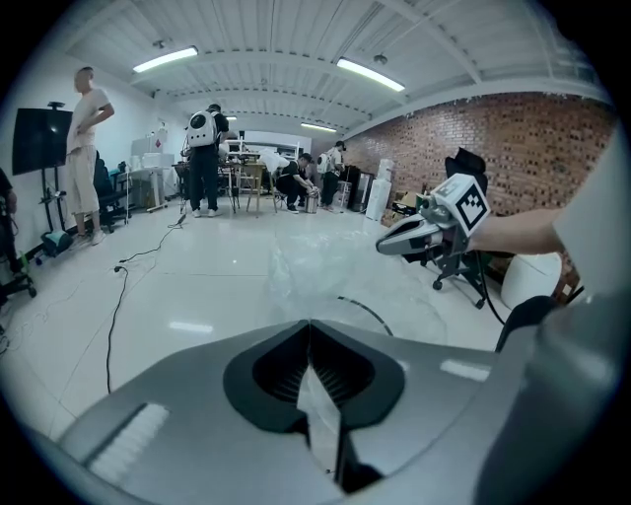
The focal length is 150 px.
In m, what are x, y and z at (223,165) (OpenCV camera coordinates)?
(-1.227, -1.194, 1.735)

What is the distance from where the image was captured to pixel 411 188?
2.413 metres

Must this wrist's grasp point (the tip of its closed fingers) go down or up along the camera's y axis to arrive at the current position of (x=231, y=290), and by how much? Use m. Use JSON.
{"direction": "down", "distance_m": 0.138}

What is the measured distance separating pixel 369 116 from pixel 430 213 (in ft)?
17.010

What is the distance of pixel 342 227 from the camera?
2.023 meters

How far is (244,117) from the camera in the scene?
3.735 metres

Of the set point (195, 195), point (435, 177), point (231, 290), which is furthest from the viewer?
point (435, 177)

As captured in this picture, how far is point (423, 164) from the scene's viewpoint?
2.101 metres

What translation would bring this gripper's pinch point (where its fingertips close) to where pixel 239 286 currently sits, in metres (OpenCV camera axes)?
(-0.365, 0.124, 0.574)

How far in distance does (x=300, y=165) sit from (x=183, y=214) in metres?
2.032

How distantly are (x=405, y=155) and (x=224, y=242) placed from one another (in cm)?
350.8

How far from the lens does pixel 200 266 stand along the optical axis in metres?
0.777

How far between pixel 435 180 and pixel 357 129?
3589 millimetres

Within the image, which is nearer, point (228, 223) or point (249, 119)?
point (228, 223)

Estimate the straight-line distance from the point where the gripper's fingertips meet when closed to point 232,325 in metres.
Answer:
0.529

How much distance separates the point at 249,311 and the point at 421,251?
607 millimetres

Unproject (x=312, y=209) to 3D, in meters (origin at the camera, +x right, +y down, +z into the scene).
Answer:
(0.011, -0.760, 2.695)

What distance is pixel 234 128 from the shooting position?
399.5cm

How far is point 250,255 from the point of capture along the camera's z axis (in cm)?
98.3

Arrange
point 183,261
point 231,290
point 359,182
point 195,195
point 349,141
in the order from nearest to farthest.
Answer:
point 231,290
point 183,261
point 195,195
point 359,182
point 349,141

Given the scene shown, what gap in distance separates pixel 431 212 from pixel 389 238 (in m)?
0.086

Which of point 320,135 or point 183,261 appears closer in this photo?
point 183,261

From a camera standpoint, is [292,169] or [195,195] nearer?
[195,195]

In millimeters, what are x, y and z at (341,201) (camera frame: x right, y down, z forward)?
(875, -1423, 4156)

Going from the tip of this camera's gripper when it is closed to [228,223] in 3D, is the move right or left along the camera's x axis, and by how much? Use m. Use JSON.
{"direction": "left", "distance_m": 0.974}

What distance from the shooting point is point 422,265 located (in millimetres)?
1208

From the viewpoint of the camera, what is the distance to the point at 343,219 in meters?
2.538
